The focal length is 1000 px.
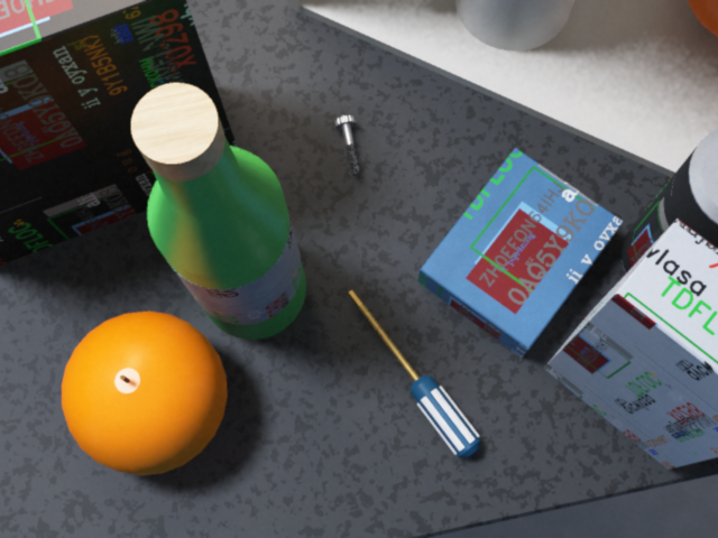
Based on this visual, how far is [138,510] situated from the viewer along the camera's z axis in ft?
1.755

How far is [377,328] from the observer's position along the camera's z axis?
54.9cm

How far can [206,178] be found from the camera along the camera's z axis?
1.188 ft

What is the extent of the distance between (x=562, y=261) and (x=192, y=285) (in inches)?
8.01

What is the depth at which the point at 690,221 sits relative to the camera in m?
0.454

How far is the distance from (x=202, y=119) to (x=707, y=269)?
0.654 feet

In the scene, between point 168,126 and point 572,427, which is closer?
point 168,126

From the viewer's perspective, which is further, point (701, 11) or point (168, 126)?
point (701, 11)

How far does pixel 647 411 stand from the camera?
47.8 cm

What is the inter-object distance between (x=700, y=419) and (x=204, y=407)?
0.752 feet

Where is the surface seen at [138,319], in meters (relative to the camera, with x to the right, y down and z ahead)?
(-0.110, 0.025, 0.497)

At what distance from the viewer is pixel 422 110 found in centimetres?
59.3

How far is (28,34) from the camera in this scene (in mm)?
385

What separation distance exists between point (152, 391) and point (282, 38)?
24.4cm

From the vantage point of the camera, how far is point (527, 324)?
1.740ft

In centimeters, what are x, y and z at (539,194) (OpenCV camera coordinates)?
(9.8, -4.1, 54.9)

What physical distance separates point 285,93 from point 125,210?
0.118 m

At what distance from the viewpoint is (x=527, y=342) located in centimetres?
52.8

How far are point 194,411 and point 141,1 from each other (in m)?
0.199

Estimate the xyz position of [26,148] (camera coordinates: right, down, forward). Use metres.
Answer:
(-0.153, -0.055, 0.458)
